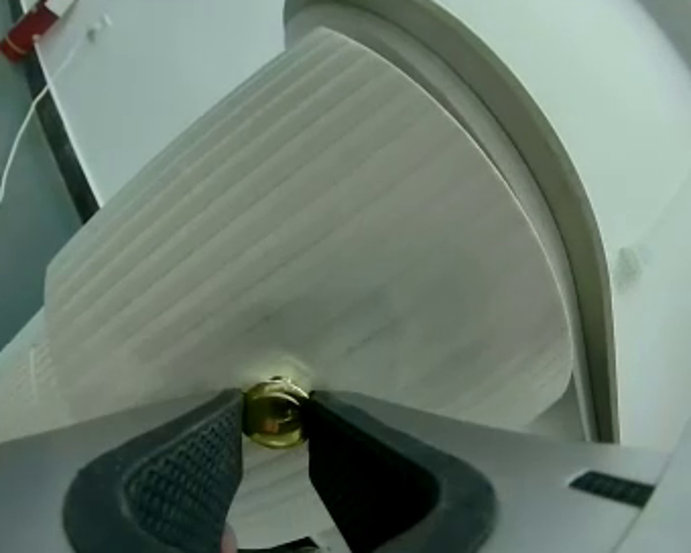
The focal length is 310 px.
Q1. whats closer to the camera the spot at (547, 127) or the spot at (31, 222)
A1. spot at (547, 127)

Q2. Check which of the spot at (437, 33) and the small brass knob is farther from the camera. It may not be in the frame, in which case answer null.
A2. spot at (437, 33)

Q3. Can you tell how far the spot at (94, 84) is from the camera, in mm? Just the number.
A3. 701

